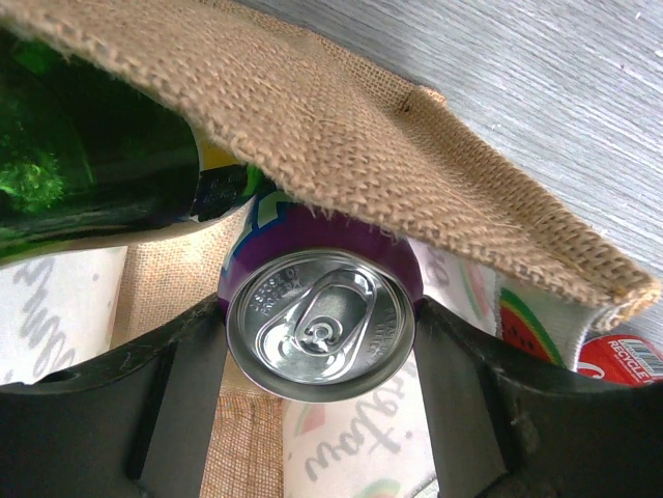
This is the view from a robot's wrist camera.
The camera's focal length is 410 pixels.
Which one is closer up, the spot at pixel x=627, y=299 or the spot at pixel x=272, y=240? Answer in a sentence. The nearer one is the spot at pixel x=627, y=299.
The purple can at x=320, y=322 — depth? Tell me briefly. Roughly 11.5 centimetres.
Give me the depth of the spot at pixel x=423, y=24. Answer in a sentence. It's roughly 18.0 centimetres from the lens.
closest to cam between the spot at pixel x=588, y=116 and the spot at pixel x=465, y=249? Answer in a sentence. It looks like the spot at pixel x=465, y=249 is nearer.
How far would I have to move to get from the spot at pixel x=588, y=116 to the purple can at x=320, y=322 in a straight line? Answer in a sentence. I get 17.9 centimetres.
